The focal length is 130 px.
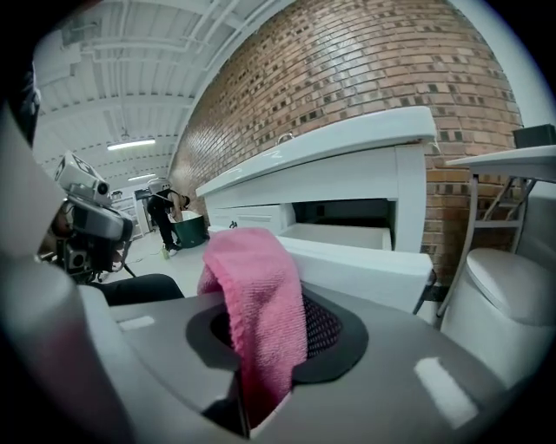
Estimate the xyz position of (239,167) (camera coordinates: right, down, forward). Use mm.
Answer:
(-130, -168, 400)

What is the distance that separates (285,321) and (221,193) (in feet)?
2.135

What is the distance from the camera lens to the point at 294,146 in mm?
260

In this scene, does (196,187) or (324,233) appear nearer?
(324,233)

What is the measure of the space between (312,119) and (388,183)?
2.340 ft

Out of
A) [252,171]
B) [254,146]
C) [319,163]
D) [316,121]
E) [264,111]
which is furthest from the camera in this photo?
[254,146]

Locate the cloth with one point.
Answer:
[256,296]

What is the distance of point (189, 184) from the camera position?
2.632 meters

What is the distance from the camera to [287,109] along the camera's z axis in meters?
0.739

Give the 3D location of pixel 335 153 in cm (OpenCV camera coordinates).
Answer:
(11.3, -13.1, 23.5)

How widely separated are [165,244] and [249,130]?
2260 millimetres

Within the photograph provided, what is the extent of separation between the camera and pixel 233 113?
1.100 m

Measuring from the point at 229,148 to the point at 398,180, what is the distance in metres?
1.502

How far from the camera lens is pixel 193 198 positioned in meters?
2.656

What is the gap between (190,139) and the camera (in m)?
2.095

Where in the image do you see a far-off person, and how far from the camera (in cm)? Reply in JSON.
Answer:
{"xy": [166, 216], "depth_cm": 175.8}

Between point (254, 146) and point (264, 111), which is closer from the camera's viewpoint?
point (264, 111)

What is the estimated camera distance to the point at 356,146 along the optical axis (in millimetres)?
193

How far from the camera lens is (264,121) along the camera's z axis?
2.904ft
